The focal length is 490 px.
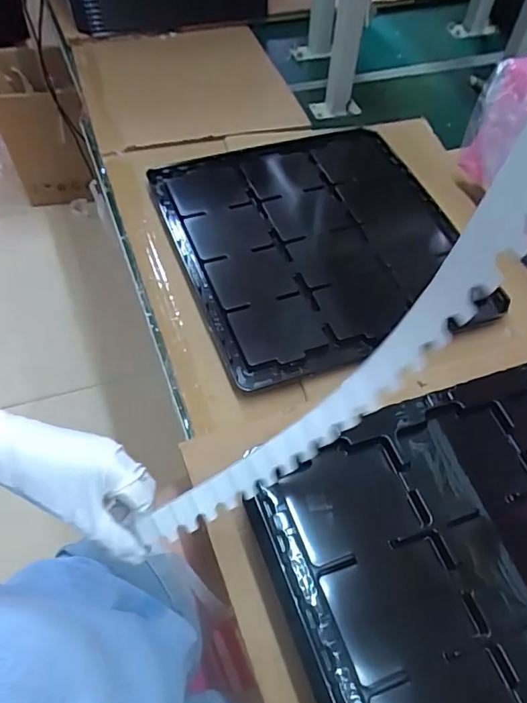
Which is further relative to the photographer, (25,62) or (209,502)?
(25,62)

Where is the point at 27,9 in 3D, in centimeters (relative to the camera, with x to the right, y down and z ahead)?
(-67.1, -93.6, 165.2)

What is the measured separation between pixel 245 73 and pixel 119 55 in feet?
0.691

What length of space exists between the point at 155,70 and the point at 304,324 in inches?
24.33

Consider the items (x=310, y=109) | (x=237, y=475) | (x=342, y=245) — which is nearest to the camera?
(x=237, y=475)

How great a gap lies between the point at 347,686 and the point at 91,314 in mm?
1742

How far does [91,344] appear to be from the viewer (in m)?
1.897

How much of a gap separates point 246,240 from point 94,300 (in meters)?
1.325

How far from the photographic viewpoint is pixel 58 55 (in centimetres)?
151.7

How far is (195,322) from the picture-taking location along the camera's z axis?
23.06 inches

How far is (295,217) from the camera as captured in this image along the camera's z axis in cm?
67.7

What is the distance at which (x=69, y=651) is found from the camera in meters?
0.330

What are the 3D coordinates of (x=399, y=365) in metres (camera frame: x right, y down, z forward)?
(0.077, 0.012, 0.280)

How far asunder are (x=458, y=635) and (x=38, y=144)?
1712 millimetres

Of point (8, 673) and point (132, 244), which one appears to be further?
point (132, 244)

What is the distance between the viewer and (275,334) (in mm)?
554

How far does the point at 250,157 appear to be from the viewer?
74.6 cm

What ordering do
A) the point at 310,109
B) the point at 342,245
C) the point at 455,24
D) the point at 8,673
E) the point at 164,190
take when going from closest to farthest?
the point at 8,673
the point at 342,245
the point at 164,190
the point at 310,109
the point at 455,24

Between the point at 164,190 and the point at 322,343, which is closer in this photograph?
the point at 322,343

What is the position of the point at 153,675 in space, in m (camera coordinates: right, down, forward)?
(-0.100, 0.296, 0.399)

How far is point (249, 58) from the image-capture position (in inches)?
37.36

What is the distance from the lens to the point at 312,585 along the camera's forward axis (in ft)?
1.027

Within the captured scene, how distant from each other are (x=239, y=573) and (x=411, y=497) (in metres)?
0.163
